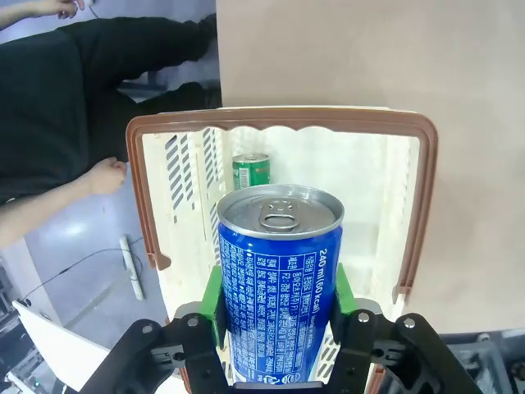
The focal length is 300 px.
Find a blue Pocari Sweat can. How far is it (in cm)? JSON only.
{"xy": [280, 230], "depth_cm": 10.7}
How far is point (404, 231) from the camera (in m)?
0.24
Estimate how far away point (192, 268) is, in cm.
36.1
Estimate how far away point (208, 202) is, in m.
0.40
